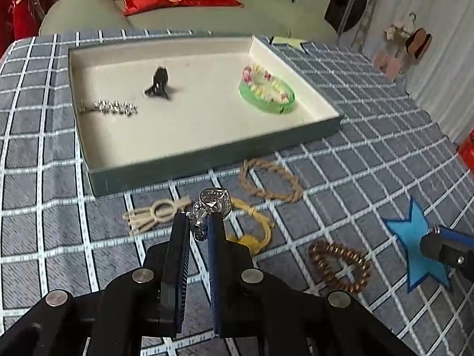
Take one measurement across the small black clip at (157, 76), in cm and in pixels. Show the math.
True size ≈ 3.4 cm
Endpoints: (155, 96), (159, 66)
Apparent size = √((159 - 155)² + (96 - 66)²) = 30 px
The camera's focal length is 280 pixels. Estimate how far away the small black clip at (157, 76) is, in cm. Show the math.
Depth = focal length × true size / apparent size = 280 × 3.4 / 30 = 31.7 cm
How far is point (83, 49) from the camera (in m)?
0.322
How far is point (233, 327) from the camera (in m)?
0.065
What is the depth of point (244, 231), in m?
0.217
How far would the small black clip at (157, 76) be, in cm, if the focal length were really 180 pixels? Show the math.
Depth = focal length × true size / apparent size = 180 × 3.4 / 30 = 20.4 cm
